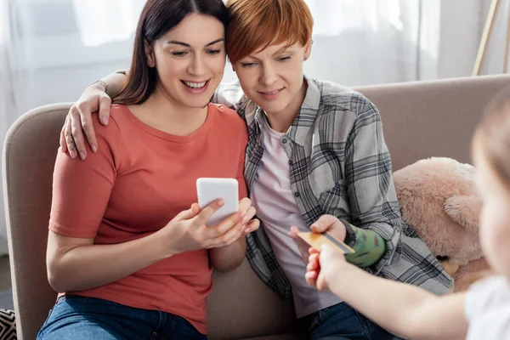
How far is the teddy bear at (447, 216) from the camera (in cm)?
173.2
